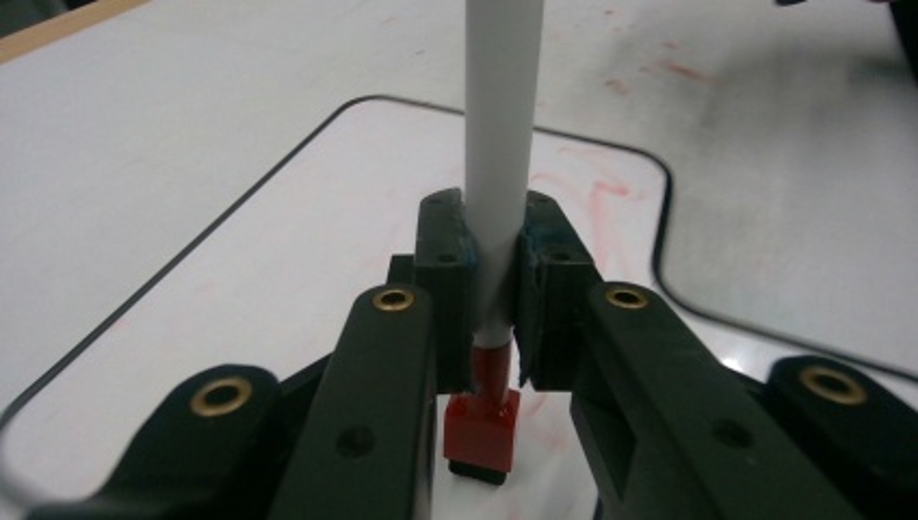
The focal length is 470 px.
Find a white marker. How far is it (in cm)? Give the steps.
Position in the image: (507, 146)
Edges: (466, 172), (527, 173)
Size in the image = sqrt((527 - 466)**2 + (173 - 172)**2) = 61 px
Physical size ~ 1.1 cm
Depth = focal length * physical size / size in the image = 470 * 1.1 / 61 = 8.5 cm
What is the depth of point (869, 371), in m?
0.14
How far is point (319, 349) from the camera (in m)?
0.14
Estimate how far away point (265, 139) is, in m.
0.23
